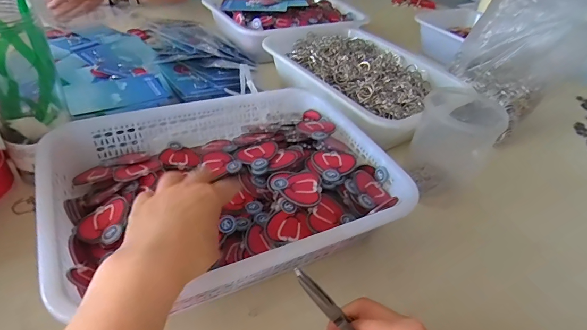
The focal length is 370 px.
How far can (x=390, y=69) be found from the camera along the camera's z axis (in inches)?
26.42

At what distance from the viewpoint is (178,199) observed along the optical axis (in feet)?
0.91

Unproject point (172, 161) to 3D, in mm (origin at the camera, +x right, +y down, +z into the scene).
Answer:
(-144, -4, 438)

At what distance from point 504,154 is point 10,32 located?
0.69m

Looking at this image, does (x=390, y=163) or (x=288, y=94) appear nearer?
(x=390, y=163)

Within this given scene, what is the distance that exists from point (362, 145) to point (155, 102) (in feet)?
1.02

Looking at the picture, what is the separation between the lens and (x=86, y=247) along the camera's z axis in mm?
340

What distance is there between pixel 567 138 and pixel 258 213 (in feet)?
2.06

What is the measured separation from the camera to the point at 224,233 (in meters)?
0.37

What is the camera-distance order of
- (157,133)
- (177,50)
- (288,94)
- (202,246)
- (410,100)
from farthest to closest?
(177,50)
(410,100)
(288,94)
(157,133)
(202,246)

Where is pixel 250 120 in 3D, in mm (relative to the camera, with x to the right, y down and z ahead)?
(-61, -64, 527)

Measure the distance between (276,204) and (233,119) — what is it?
0.18m

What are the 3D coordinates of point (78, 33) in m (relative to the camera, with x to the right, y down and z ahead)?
(-0.451, -0.277, 0.778)

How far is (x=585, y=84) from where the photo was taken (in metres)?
0.89

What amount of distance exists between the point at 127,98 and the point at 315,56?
322mm

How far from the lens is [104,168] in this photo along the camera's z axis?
0.42m

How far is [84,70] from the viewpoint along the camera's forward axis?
0.64 m

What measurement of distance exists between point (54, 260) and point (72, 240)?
46 millimetres

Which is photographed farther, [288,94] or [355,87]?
[355,87]

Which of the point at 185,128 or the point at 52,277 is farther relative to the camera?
the point at 185,128

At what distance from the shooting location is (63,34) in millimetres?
764

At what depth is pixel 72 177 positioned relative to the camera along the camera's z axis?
0.41m

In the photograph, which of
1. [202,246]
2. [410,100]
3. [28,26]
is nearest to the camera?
[202,246]
